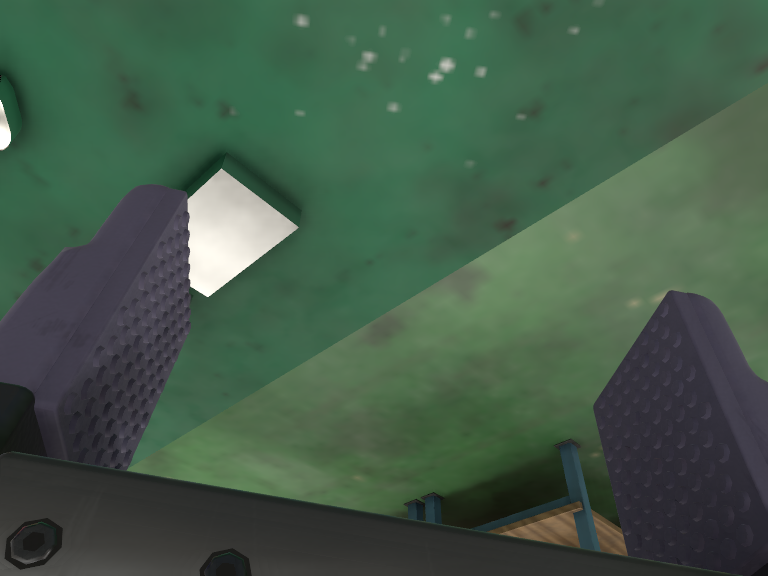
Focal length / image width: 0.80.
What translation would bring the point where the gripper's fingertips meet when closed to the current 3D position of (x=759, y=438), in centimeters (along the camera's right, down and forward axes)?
(5.1, 1.8, -3.7)

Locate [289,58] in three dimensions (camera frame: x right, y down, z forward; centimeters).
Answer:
(-4.2, -10.1, 27.2)

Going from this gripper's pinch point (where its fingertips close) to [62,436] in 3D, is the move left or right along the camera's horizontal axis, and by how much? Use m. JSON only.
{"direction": "left", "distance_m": 0.048}

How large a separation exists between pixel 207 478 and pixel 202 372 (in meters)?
2.107

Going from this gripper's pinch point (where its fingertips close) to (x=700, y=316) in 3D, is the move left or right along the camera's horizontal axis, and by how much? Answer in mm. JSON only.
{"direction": "right", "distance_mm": 53}

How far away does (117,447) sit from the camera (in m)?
0.104

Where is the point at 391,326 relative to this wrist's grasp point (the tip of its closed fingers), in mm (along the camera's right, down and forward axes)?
(14, 102, 1578)

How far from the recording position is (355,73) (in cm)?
27.7

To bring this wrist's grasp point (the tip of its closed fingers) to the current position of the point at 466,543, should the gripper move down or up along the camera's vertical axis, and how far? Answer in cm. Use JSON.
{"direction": "down", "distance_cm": 2.2}

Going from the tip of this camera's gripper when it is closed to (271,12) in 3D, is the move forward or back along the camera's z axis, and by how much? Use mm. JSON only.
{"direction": "forward", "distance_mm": 126}

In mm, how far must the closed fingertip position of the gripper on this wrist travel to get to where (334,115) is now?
185

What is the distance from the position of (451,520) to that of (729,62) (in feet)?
8.490

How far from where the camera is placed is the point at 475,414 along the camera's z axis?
202.5 cm

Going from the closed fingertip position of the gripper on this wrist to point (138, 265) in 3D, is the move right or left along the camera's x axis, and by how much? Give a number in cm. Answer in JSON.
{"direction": "left", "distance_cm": 4.5}

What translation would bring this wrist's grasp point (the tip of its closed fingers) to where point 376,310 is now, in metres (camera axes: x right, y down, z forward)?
(-0.011, 0.010, 0.260)

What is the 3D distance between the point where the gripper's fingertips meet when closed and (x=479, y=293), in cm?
150.0

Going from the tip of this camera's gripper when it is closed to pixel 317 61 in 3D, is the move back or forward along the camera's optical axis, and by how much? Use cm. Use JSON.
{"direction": "forward", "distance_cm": 14.2}

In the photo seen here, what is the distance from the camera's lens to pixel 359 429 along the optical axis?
2098 mm

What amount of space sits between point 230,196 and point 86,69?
0.083 metres

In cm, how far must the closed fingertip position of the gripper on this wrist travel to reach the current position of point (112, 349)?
6.2
